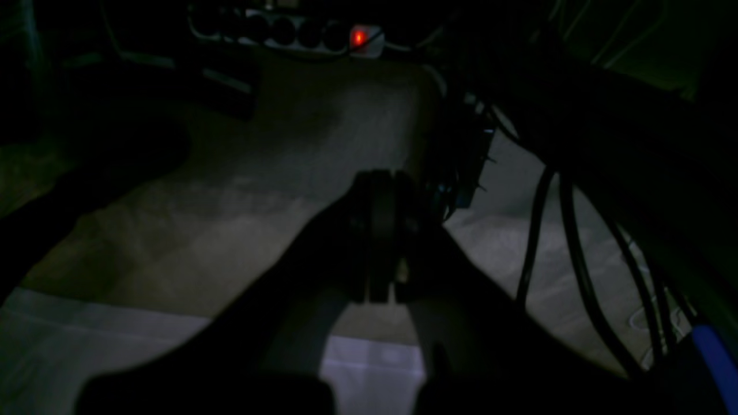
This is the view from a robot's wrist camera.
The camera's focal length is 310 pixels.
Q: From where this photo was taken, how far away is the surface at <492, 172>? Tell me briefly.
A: Close to 792 mm.
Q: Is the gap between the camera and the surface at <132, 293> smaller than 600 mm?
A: No
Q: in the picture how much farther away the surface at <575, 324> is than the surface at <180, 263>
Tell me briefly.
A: The surface at <575, 324> sits 178 mm further back.
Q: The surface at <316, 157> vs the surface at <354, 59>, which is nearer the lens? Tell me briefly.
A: The surface at <354, 59> is closer to the camera.
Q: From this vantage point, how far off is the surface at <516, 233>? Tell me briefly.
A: It's 924 mm away.
